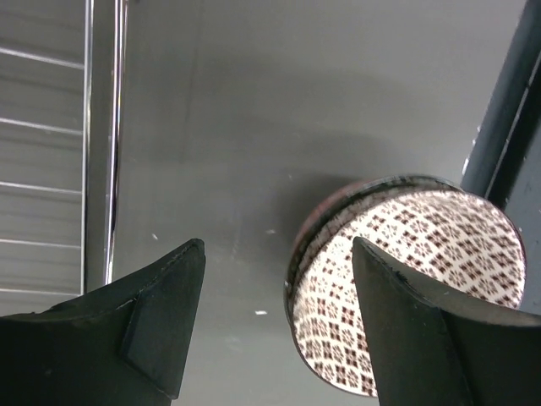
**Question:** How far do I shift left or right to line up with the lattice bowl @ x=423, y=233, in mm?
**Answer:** Just about 87 millimeters to the right.

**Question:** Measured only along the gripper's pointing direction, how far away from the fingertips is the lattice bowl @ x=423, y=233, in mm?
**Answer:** About 31 millimeters along the axis.

